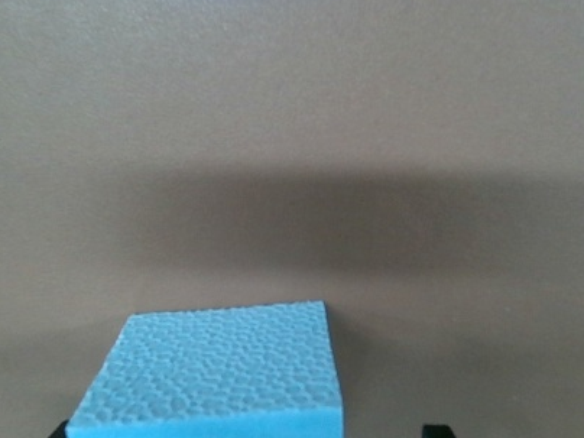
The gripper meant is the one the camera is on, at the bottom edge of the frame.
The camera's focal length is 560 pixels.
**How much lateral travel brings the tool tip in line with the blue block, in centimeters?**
Left by 0.8 centimeters.

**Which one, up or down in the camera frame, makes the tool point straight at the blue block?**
Up.

